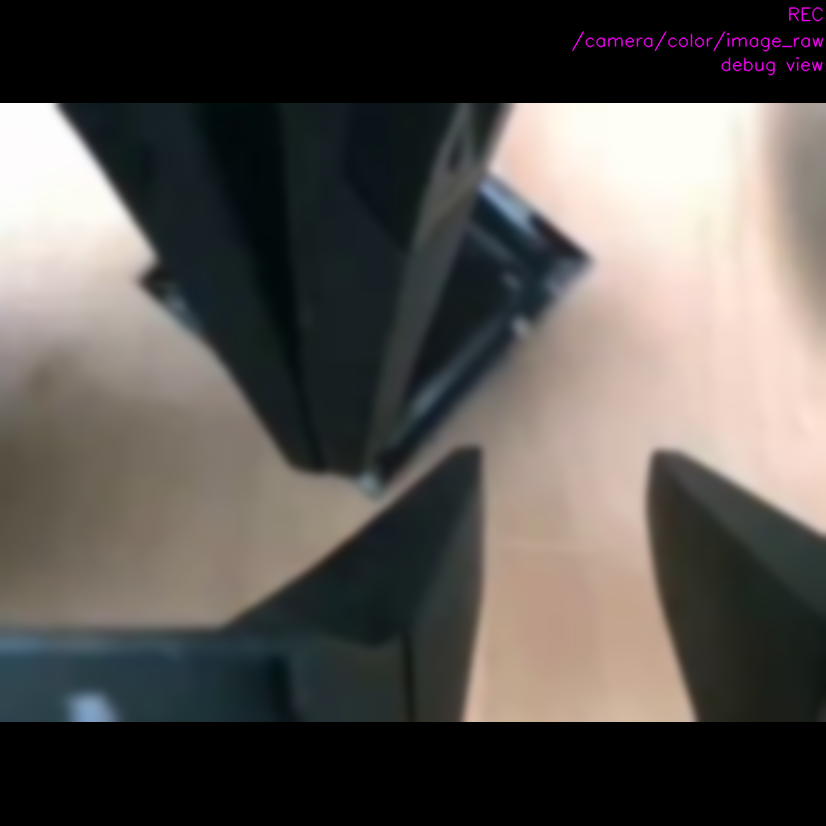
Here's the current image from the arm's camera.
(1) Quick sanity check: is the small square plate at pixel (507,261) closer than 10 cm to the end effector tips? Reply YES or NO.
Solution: YES
